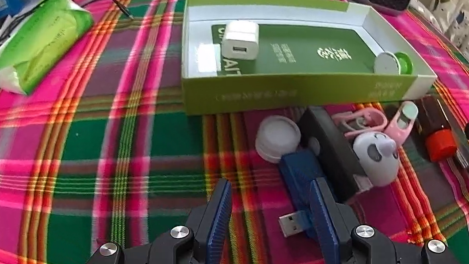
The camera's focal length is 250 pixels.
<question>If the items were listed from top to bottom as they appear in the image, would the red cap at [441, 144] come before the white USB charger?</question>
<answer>No.</answer>
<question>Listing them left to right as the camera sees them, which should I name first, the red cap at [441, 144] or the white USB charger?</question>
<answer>The white USB charger.</answer>
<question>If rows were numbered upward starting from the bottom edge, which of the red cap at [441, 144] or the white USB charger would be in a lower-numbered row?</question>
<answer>The red cap.</answer>
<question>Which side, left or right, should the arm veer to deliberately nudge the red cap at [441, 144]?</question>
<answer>Right.</answer>
